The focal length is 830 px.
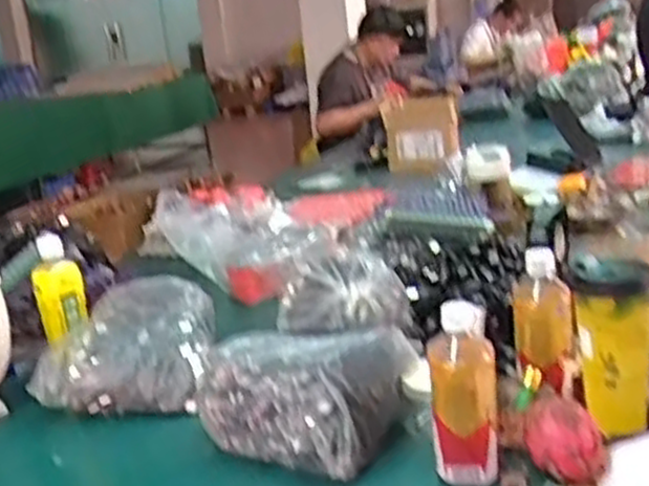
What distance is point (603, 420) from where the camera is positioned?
3.009ft

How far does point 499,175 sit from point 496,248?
16.38 inches

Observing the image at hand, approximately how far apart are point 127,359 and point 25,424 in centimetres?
17.6

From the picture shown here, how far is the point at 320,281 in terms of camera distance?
107.1cm

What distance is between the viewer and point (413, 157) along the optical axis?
2362mm

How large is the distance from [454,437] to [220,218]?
885 millimetres

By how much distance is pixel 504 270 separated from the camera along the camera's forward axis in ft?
3.815

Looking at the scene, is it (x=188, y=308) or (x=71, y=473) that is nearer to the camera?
(x=71, y=473)

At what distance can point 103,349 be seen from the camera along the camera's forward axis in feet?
3.577

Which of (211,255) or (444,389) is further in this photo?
(211,255)

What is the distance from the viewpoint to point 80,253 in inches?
53.01

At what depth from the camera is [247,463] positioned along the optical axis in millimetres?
938

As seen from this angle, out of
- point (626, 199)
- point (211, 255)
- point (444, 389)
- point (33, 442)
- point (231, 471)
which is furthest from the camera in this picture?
point (626, 199)

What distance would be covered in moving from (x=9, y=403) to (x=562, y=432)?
756mm

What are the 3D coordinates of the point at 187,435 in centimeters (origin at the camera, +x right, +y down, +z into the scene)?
(-16.8, 23.6, 101.7)

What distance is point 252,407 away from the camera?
91.8cm

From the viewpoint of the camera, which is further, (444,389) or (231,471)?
(231,471)

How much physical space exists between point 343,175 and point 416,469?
1514mm

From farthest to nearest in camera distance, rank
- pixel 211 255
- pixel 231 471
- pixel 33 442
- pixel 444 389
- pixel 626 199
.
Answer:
pixel 626 199, pixel 211 255, pixel 33 442, pixel 231 471, pixel 444 389

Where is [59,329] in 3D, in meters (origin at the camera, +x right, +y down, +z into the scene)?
(-0.373, 0.122, 1.166)

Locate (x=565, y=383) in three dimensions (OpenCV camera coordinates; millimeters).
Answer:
(270, 158, 930)

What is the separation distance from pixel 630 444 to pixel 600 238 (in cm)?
81.5

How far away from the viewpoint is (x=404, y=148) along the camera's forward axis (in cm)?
236.0
